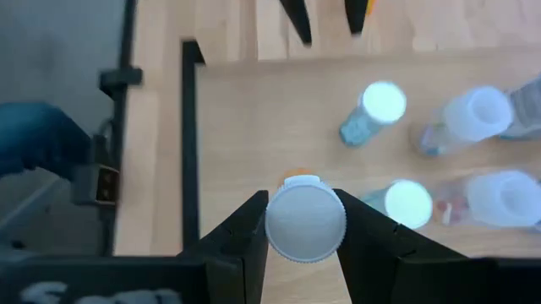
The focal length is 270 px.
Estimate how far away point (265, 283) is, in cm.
19.3
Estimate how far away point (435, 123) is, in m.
0.192
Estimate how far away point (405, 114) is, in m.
0.226
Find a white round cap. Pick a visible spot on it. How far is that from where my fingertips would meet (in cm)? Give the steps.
Where the fingertips would meet: at (298, 199), depth ≈ 10.9 cm
White round cap: at (305, 215), depth ≈ 8.1 cm
Forward = object depth − fingertip depth = 8.1 − 10.9 = -2.8 cm
Right of the fingertips ≈ -0.1 cm
Down from the fingertips ≈ 0.0 cm
Total distance = √(forward² + right² + down²) = √((-2.8)² + (-0.1)² + 0.0²) = 2.8 cm
